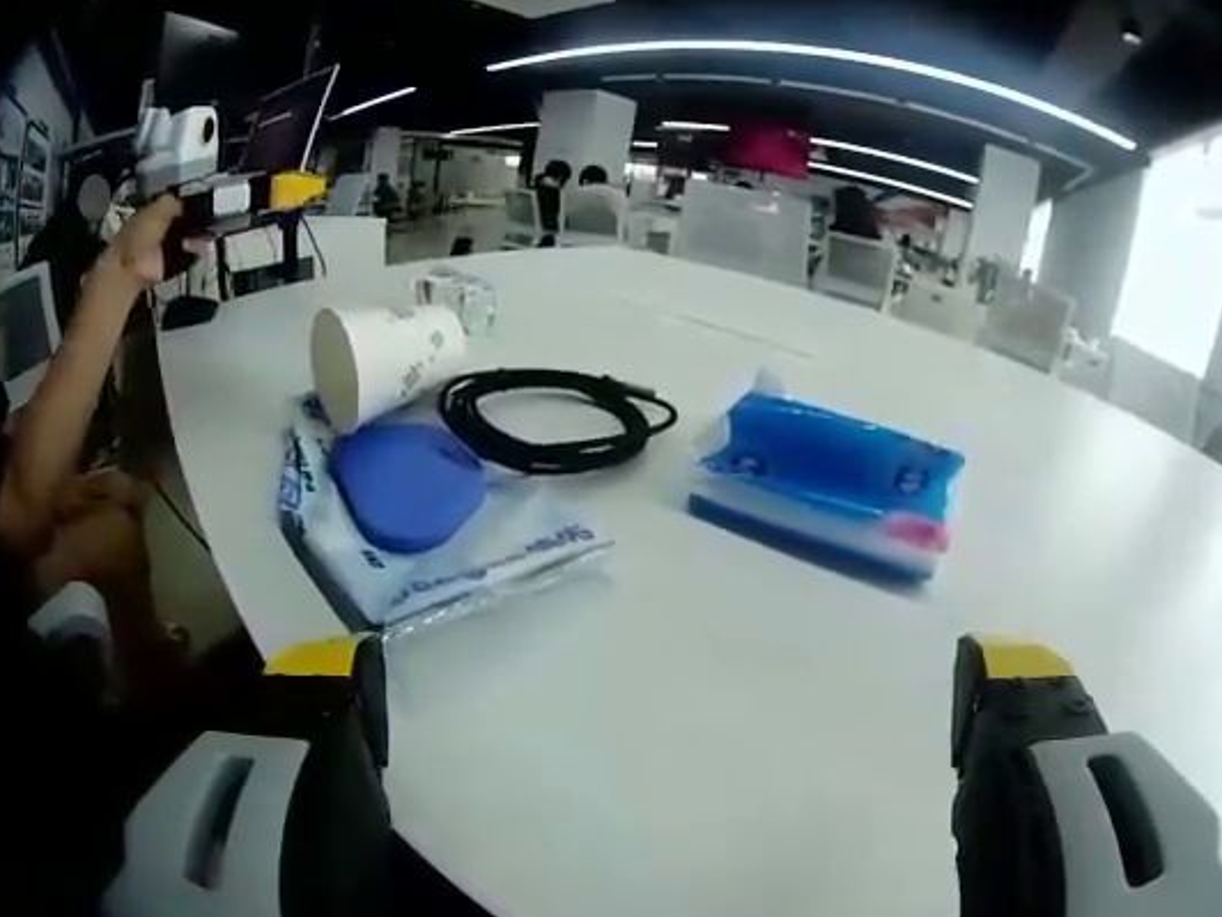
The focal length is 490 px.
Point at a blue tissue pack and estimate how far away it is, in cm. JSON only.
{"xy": [848, 492], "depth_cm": 23.6}
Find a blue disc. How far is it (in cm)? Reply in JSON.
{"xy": [410, 481], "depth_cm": 21.7}
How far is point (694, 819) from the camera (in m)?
0.112
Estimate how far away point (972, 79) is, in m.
2.573
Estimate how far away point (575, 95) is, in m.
4.207
